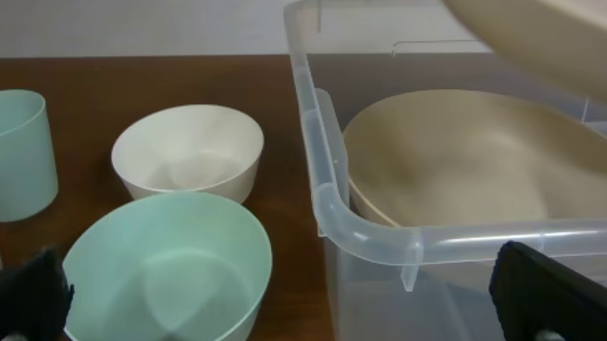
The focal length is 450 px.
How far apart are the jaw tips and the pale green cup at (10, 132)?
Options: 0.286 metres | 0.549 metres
0.286 metres

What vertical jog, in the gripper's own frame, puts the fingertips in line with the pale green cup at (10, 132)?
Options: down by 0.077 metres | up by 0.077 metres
down by 0.077 metres

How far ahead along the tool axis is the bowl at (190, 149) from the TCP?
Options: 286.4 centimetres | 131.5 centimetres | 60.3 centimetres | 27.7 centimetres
27.7 centimetres

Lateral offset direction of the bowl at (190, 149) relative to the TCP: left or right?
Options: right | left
left

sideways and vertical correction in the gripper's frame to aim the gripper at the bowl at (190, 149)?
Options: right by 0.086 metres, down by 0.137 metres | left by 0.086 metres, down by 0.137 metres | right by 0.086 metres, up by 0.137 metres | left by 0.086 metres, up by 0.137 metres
left by 0.086 metres, down by 0.137 metres

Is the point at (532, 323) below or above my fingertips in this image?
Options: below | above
below

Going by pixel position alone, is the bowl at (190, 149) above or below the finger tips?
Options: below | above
above

